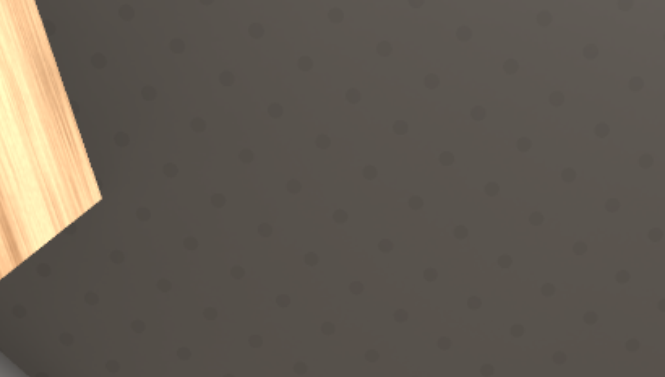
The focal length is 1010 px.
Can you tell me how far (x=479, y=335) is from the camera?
0.154 meters

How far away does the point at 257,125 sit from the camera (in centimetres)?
14.9

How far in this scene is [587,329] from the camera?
152mm

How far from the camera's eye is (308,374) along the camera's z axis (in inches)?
6.24

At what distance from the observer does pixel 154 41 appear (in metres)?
0.148

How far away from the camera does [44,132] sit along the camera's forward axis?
14.1 cm

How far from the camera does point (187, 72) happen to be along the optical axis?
0.149 m

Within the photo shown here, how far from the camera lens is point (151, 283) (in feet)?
0.517
